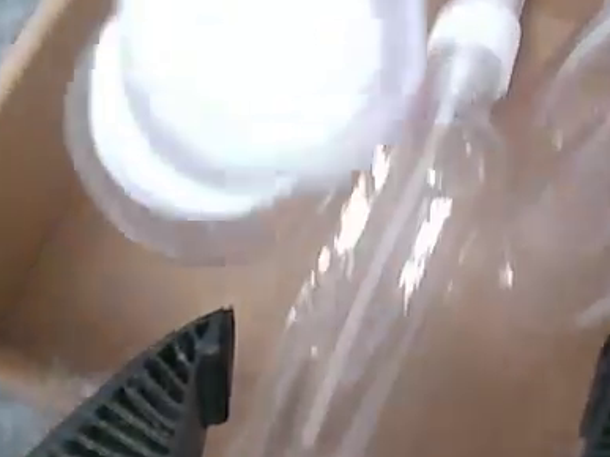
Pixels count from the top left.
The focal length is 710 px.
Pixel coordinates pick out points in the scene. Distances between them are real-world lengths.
Please compute the straight-line distance between the spot at (x=470, y=159) and the spot at (x=517, y=0). A rough figure will do. Use a full sentence. The direct distance between the spot at (x=470, y=159) and the spot at (x=517, y=0) works out to 5 cm.
How far apart, point to point, are the spot at (x=345, y=271) and the spot at (x=96, y=328)? A rough figure will do. Use a full sentence. The real-world distance between the spot at (x=345, y=271) and the spot at (x=96, y=328) is approximately 7 cm.
What is the distance between the spot at (x=536, y=63) and the spot at (x=413, y=338), measured point to point? A rough figure will do. Use a full sentence. The direct distance between the spot at (x=536, y=63) and the spot at (x=413, y=338) works out to 9 cm.
